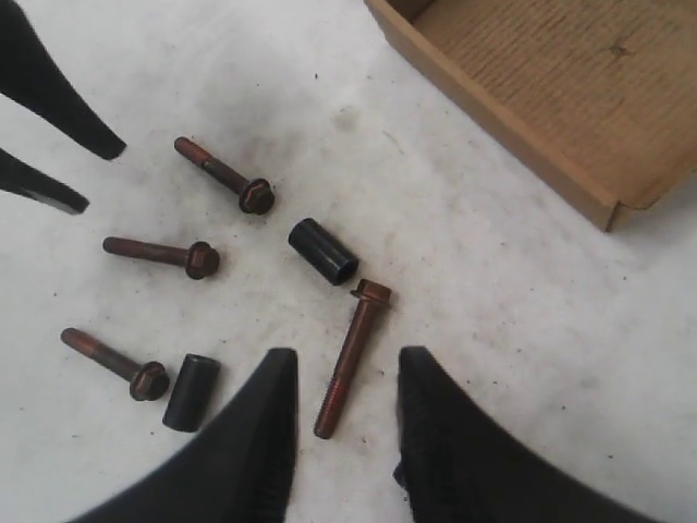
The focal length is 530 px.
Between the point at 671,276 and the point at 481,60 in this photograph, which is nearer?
the point at 671,276

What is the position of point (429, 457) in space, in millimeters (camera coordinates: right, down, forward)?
(13, 36, 88)

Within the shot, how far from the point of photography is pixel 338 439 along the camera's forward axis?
0.793 ft

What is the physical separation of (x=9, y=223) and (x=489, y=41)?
304 mm

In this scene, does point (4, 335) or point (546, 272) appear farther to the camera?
point (4, 335)

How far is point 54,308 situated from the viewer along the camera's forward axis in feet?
1.011

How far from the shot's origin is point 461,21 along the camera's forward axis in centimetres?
27.5

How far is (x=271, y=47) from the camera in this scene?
309 mm

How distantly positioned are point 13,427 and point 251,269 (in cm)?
16.2

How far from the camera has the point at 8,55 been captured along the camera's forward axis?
0.207 meters

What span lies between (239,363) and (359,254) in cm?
8.1

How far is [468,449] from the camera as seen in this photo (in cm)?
7.7

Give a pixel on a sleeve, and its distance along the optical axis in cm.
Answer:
(323, 251), 25.0 cm

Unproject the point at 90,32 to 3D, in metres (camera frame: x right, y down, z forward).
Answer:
(-0.173, -0.136, 0.357)

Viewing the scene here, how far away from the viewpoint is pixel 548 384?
22.2 cm

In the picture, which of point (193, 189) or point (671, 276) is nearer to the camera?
point (671, 276)

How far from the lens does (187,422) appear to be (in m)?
0.252

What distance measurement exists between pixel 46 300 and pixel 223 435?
28.0 centimetres
